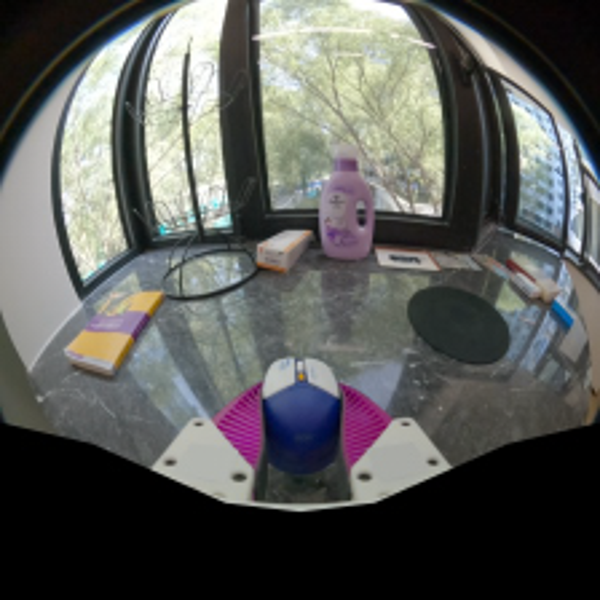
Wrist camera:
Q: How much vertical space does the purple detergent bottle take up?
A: As it sits, the purple detergent bottle is 25.5 cm tall.
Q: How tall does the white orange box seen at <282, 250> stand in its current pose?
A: The white orange box seen at <282, 250> rises 5.7 cm from the counter.
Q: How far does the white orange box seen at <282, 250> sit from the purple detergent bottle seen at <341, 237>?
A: The Euclidean distance from the purple detergent bottle seen at <341, 237> to the white orange box seen at <282, 250> measures 14.2 cm.
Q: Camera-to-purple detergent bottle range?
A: Along the camera's viewing axis, the purple detergent bottle is 52.4 cm out.
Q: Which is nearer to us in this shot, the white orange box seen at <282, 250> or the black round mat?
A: Weighing the white orange box seen at <282, 250> against the black round mat for camera distance, the nearer is the black round mat.
